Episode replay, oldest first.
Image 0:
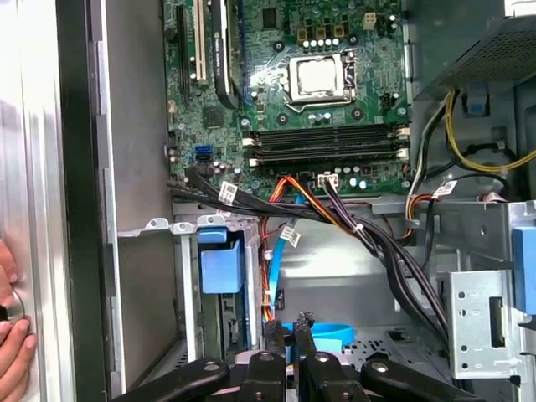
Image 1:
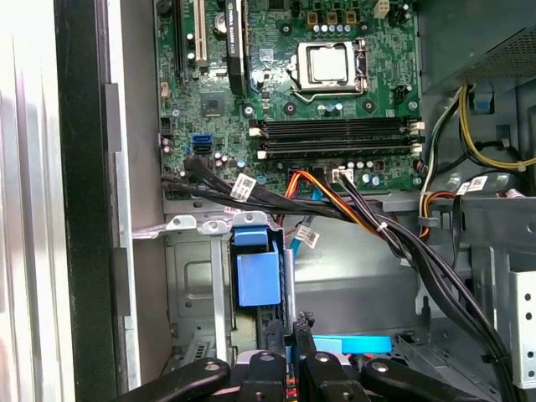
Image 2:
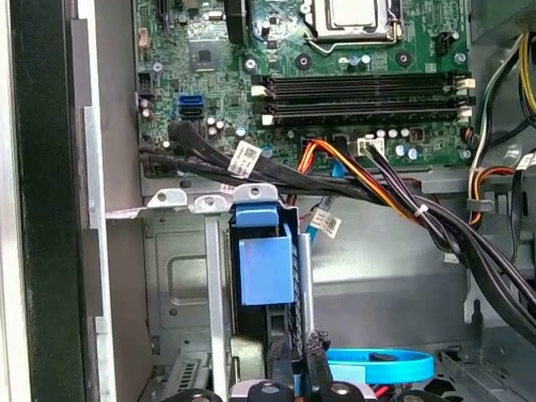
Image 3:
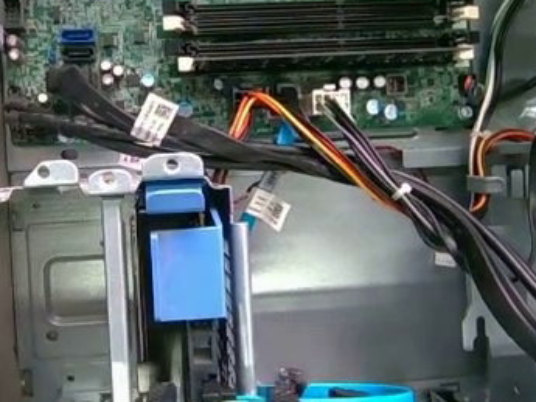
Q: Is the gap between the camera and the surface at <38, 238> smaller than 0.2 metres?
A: No
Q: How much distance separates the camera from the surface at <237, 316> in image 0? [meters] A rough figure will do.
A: 0.21 metres
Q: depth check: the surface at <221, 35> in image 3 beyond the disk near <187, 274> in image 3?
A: Yes
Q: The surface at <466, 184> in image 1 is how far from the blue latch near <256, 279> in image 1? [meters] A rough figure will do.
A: 0.19 metres
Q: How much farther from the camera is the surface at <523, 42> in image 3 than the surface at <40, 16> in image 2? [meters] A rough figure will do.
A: 0.21 metres
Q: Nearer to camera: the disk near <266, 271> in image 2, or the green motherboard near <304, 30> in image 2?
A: The disk
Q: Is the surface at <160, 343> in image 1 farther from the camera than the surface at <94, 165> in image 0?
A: Yes
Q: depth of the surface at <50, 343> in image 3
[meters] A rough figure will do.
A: 0.32 metres
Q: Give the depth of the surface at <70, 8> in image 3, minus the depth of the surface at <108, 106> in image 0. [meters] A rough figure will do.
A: 0.10 metres
